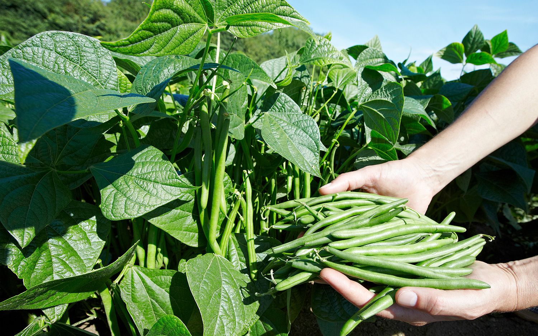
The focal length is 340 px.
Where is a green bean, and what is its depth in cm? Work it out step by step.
Pixel: (406, 281)
Endpoints: (321, 260), (489, 287)
Apparent span = sqrt((489 - 321)^2 + (287 - 260)^2) = 170 px
Real span: about 13.0 cm
Distance from the camera = focal length * real span / apparent span = 340 * 13.0 / 170 = 26.0 cm
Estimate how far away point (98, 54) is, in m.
0.25
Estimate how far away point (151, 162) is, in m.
0.23
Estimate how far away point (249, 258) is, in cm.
28.6
